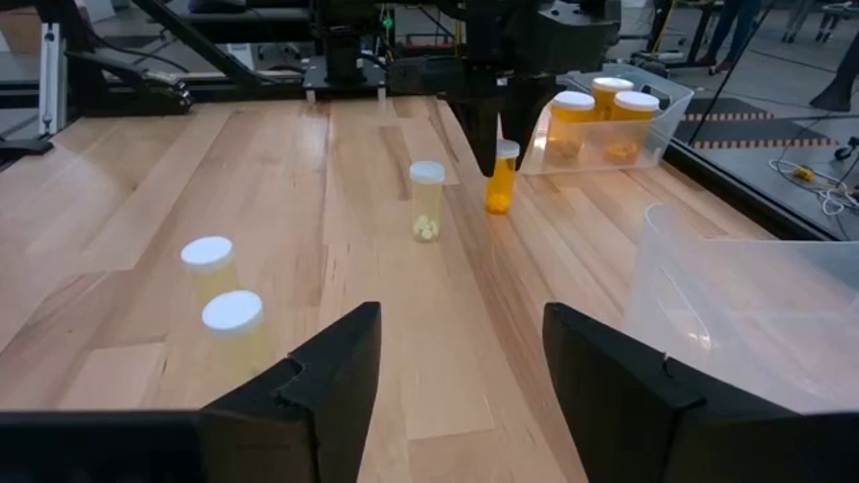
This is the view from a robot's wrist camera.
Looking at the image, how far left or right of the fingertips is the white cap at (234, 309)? 0.103 m left
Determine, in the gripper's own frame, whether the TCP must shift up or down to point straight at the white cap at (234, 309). down
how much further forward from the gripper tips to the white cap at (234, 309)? around 0.087 m
